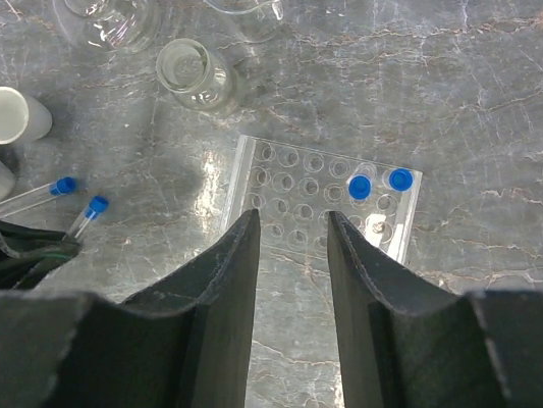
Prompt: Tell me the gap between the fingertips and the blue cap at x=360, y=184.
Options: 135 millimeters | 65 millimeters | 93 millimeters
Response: 93 millimeters

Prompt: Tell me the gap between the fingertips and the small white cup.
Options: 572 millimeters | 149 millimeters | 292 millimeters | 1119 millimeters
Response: 292 millimeters

